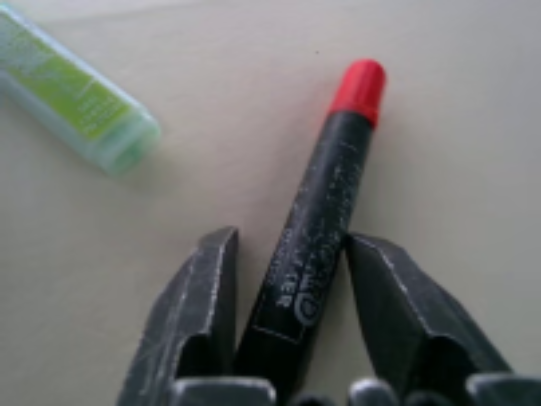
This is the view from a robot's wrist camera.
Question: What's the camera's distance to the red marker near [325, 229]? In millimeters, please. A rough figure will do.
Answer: Looks like 92 millimeters.

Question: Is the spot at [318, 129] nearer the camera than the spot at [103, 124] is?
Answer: no

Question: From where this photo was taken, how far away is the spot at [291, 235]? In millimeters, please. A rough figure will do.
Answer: Around 92 millimeters.

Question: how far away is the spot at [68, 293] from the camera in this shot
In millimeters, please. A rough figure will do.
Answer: Roughly 88 millimeters.

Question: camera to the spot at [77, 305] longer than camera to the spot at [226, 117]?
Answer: no

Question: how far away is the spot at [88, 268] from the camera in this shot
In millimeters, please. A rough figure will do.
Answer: Around 91 millimeters.

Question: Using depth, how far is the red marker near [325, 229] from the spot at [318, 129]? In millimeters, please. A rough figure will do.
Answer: Somewhere around 48 millimeters.

